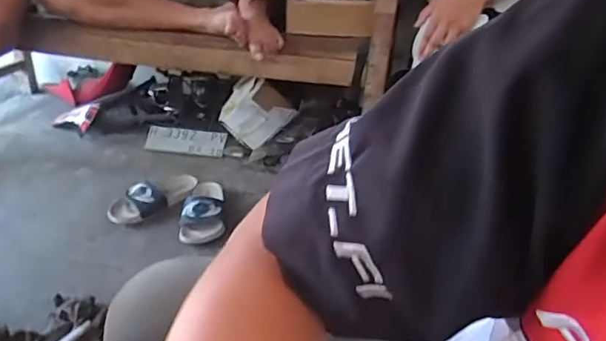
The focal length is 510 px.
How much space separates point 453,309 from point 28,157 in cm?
166.4

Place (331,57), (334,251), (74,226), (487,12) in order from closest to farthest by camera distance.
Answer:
(334,251)
(487,12)
(331,57)
(74,226)

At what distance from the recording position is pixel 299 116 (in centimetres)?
168.1

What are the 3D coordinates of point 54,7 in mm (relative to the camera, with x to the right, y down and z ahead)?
(-664, -434, 1362)

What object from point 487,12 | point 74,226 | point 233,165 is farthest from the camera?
point 233,165

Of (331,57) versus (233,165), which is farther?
(233,165)

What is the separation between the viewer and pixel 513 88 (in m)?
0.198

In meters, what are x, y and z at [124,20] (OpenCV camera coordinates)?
(-0.471, -0.395, 1.342)

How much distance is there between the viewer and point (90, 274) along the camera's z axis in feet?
3.744

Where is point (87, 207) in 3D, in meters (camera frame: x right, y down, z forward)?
(-0.619, 0.105, 1.461)

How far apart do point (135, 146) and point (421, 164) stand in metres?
1.638

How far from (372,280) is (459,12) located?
88.9 cm

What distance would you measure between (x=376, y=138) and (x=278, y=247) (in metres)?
0.079

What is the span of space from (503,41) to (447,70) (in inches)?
1.12

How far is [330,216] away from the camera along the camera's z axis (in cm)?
25.9

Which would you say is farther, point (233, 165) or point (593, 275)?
point (233, 165)

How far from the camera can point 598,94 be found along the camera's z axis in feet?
0.597

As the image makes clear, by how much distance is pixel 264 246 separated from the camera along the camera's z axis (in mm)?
282

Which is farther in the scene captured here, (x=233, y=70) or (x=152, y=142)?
(x=152, y=142)

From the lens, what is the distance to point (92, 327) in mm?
951

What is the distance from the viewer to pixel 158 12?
4.362ft

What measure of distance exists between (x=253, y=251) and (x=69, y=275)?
98.6cm

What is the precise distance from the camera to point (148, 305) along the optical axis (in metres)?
0.433
